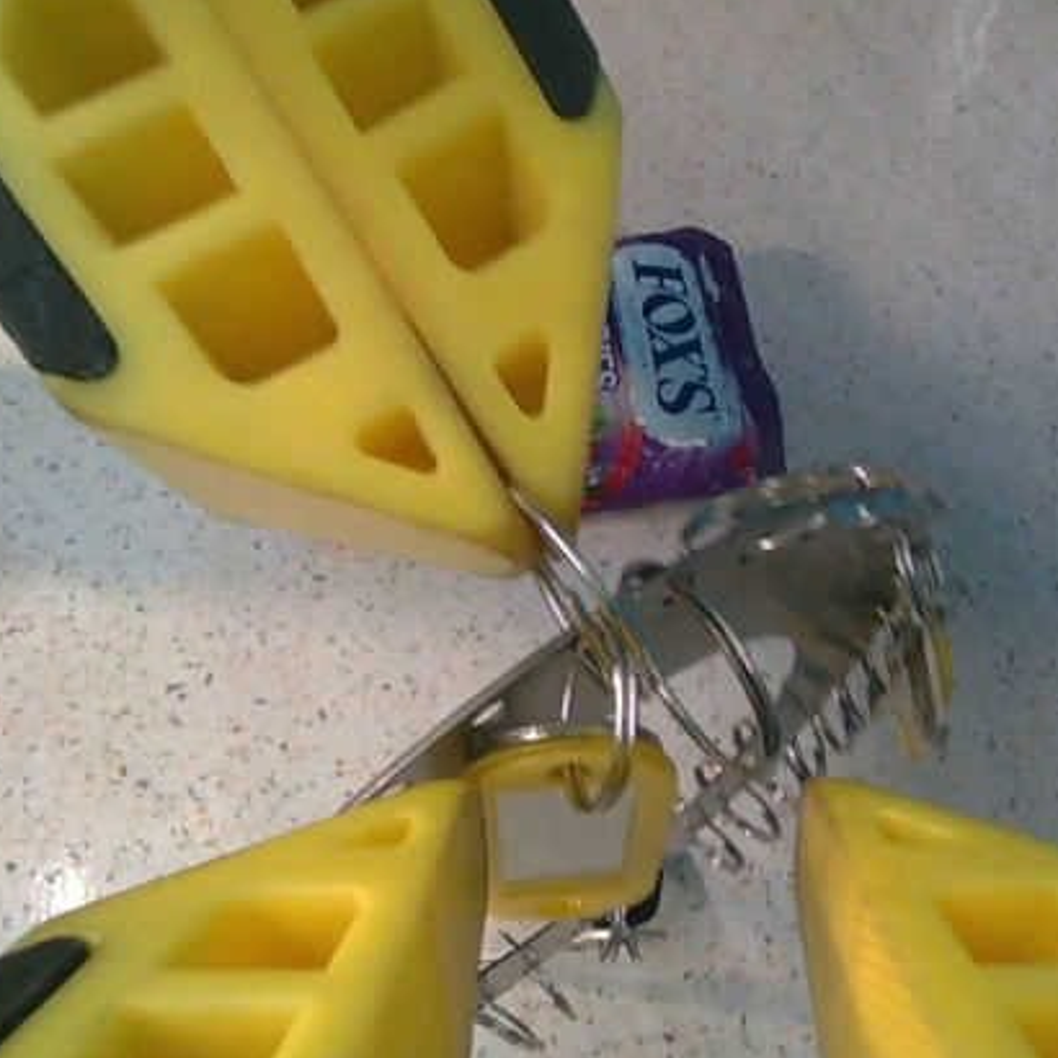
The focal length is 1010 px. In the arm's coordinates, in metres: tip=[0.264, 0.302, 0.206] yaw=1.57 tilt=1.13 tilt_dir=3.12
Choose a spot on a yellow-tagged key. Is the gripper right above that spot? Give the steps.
Yellow-tagged key: at (550, 832)
Going straight down, the gripper lands at: (637, 858)
Offset right in the image ≈ -0.008 m
Offset up in the image ≈ 0.003 m
Image right, in the arm's axes = (cos(yaw), sin(yaw)) = (cos(1.57), sin(1.57)) = (0.001, 1.000)
Image up, in the arm's axes = (-sin(yaw), cos(yaw)) = (-1.000, 0.001)
Move = offset right × image right + offset up × image up = -0.008 × (0.001, 1.000) + 0.003 × (-1.000, 0.001) = (-0.003, -0.008) m
Goal = tip + move = (0.264, 0.302) + (-0.003, -0.008) = (0.261, 0.294) m
Distance to move = √((-0.003)² + (-0.008)²) = 0.009 m
Lined up (within 0.02 m)? 0.009 < 0.02, so yes
